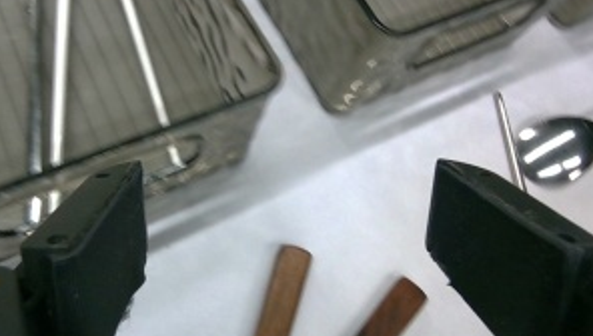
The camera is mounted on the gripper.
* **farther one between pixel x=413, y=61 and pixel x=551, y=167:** pixel x=551, y=167
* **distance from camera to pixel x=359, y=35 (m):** 0.193
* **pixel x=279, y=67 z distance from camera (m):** 0.163
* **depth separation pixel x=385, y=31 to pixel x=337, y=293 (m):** 0.035
